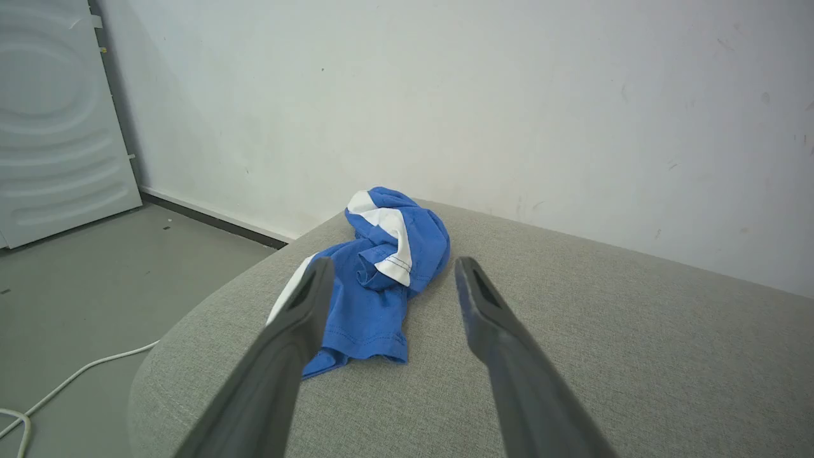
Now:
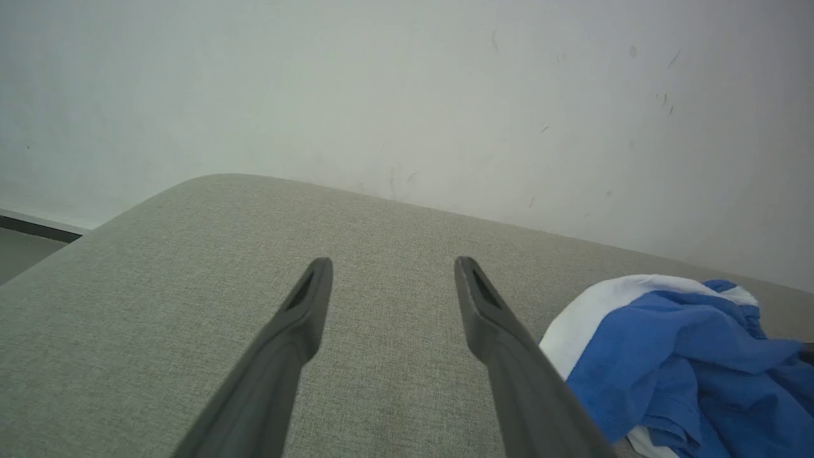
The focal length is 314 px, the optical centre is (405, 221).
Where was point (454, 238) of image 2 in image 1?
[582, 253]
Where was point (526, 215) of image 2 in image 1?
[650, 247]
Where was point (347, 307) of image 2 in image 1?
[505, 285]
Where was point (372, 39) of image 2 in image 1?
[514, 94]
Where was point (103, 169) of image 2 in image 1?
[294, 187]
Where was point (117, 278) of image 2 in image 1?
hidden
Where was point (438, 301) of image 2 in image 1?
[573, 292]
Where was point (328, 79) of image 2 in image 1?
[473, 124]
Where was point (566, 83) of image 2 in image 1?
[695, 125]
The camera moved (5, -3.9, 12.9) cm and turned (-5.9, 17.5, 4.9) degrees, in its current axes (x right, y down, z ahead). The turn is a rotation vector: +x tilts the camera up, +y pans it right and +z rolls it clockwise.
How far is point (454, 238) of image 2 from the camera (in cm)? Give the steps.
Match in image 1: (582, 253)
Lens distortion: small
With the camera's turn undone = (582, 253) rotated by (5.9, -17.5, -4.9) degrees = (471, 209)
Shift in y = 209 - 238 = -29 px
Pixels from centre = 209 - 221 = -12 px
Depth = (focal length * move down - pixels from centre * move ahead) / shift = (314 * (-3.9) - (-12) * 12.9) / (-29) = (-1224.6 - (-154.8)) / (-29) = -1069.8 / (-29) = 36.9 cm
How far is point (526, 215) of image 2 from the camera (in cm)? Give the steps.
Match in image 1: (650, 247)
Lens distortion: small
With the camera's turn undone = (650, 247) rotated by (5.9, -17.5, -4.9) degrees = (522, 199)
Shift in y = 199 - 215 = -16 px
Pixels from centre = 199 - 221 = -22 px
Depth = (focal length * move down - pixels from centre * move ahead) / shift = (314 * (-3.9) - (-22) * 12.9) / (-16) = (-1224.6 - (-283.8)) / (-16) = -940.8 / (-16) = 58.8 cm
